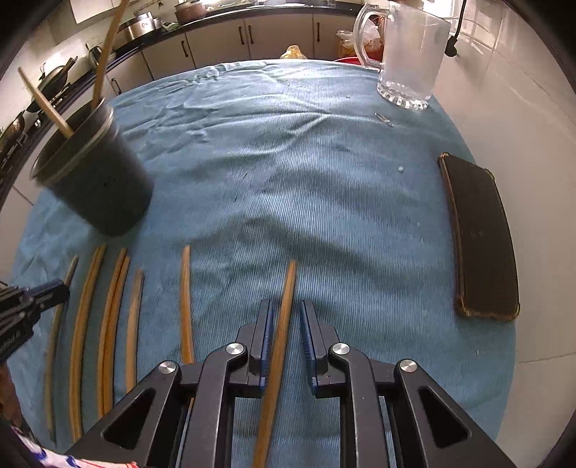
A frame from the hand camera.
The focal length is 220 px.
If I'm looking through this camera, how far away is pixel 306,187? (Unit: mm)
Pixel 306,187 sits about 162 mm away.

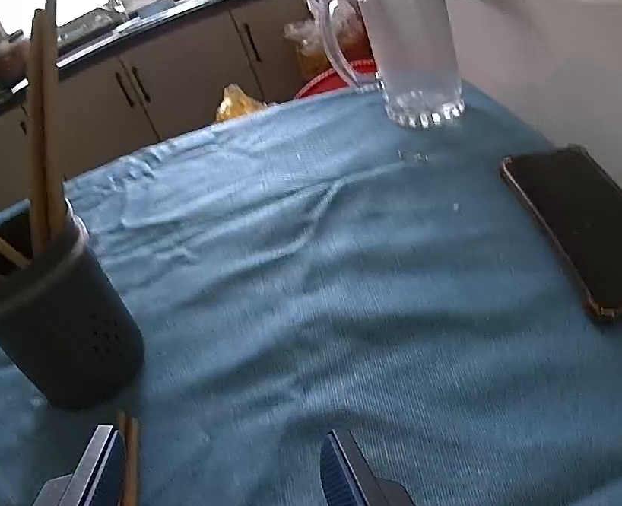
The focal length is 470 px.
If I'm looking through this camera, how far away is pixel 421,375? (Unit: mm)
Pixel 421,375 sits about 215 mm away.

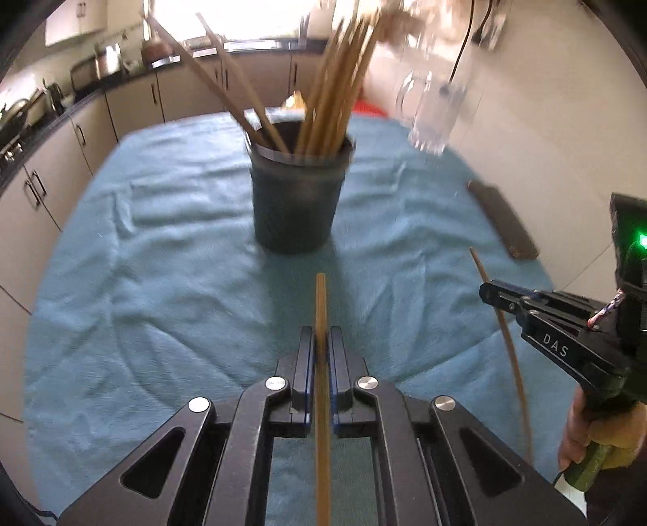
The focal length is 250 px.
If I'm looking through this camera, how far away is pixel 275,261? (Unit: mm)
Pixel 275,261 sits about 221 mm away.

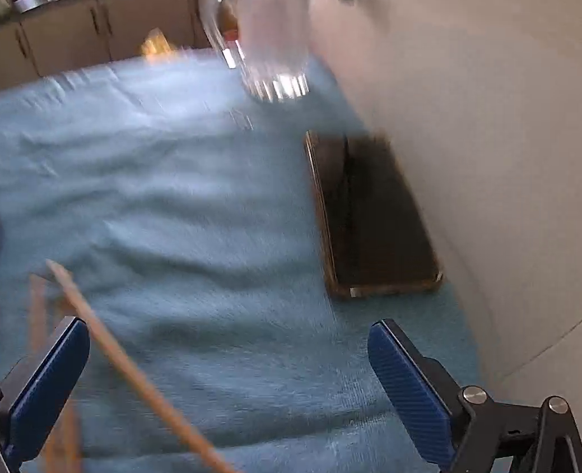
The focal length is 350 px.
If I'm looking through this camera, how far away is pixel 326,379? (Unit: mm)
Pixel 326,379 sits about 175 mm away.

